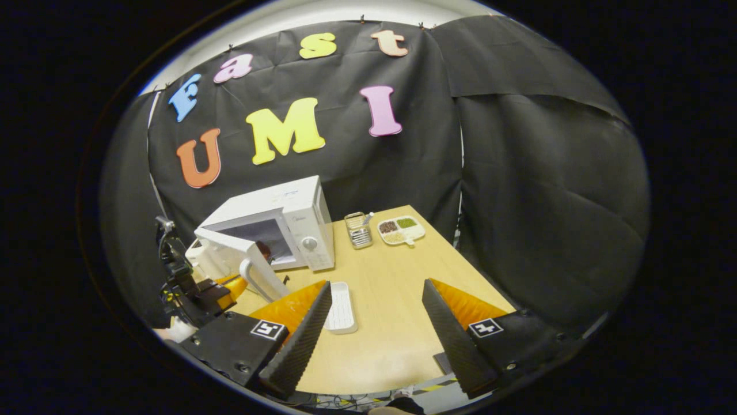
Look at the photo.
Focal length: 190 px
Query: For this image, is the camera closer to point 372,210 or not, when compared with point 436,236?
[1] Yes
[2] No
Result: 2
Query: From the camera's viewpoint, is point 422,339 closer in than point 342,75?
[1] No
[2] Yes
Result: 2
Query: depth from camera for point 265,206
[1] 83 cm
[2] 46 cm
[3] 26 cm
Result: 2
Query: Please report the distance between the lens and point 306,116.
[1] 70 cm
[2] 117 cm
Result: 1
